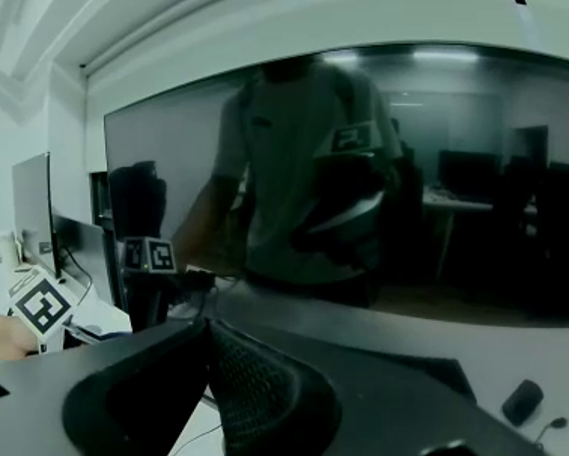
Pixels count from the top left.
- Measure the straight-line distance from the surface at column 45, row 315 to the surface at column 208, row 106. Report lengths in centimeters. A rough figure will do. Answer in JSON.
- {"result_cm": 29}
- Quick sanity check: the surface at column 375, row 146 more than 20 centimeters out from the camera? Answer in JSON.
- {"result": false}
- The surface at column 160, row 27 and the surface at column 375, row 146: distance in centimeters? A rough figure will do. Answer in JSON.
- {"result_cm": 97}
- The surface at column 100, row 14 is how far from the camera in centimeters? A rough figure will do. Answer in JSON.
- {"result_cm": 44}
